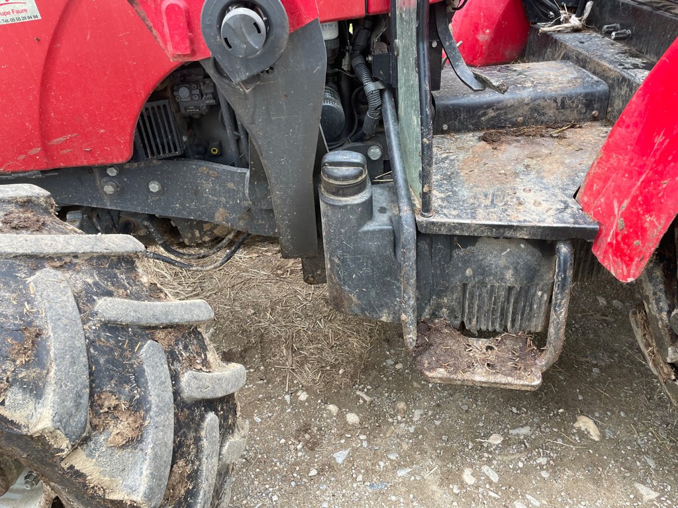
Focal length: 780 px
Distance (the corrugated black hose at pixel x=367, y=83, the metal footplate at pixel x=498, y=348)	0.80 m
